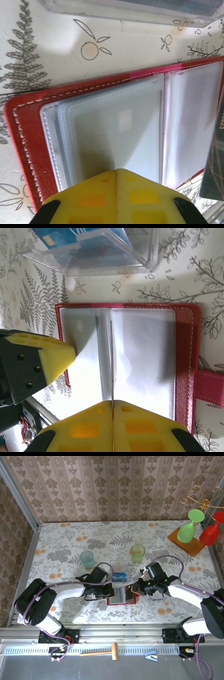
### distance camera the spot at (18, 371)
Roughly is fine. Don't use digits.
Sixteen centimetres

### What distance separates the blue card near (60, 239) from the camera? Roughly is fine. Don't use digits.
Fourteen centimetres

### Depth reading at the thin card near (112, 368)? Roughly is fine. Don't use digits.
Sixteen centimetres

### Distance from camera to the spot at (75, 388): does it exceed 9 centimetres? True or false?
True

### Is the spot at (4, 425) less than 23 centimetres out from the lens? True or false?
False

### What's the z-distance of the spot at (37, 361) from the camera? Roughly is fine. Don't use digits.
Sixteen centimetres

